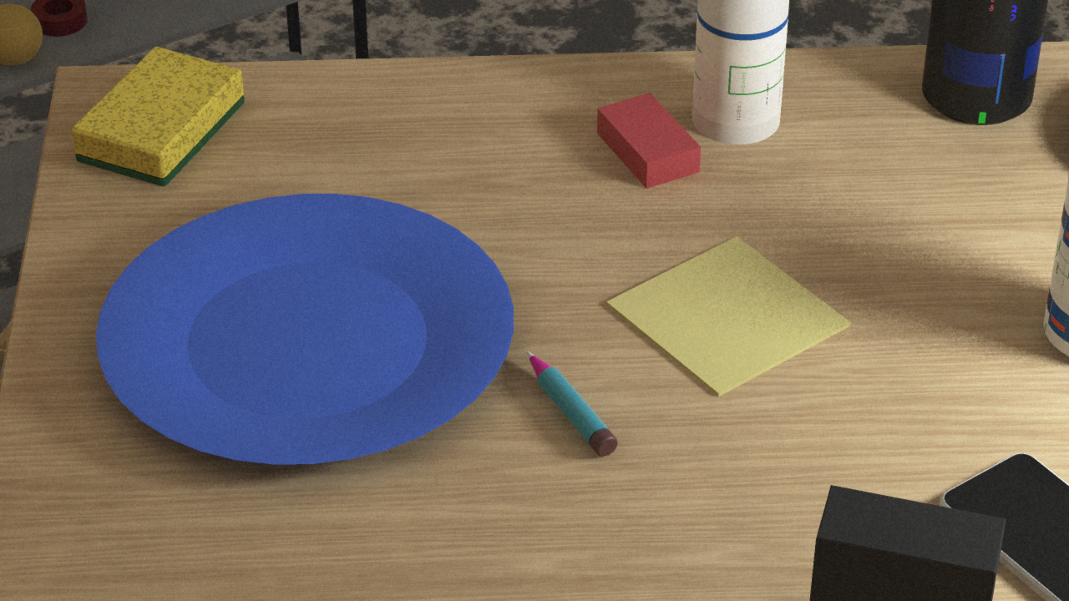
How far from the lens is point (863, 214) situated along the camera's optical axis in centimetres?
162.8

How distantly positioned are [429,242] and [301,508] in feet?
0.772

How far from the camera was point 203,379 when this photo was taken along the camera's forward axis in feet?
4.917

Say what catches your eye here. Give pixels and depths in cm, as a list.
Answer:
- sponge (159, 116): 166.5 cm
- plate (305, 329): 153.4 cm

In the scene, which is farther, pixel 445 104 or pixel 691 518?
pixel 445 104

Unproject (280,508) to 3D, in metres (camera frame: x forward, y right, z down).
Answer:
(1.420, -0.145, 0.119)

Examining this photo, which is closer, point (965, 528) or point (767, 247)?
point (965, 528)

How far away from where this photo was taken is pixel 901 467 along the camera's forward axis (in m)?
1.445

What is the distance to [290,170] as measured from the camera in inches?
65.56

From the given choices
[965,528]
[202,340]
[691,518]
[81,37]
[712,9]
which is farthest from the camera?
[81,37]

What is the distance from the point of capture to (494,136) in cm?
169.5

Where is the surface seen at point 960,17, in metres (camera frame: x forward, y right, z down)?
(1.651, 0.283, -0.188)

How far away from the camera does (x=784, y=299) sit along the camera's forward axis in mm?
1557

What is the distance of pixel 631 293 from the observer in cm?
156.2

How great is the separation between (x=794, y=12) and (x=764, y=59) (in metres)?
1.869

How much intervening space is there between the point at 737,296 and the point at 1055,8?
6.784 feet

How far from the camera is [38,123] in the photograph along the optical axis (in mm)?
3288

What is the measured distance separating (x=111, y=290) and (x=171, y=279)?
40 mm
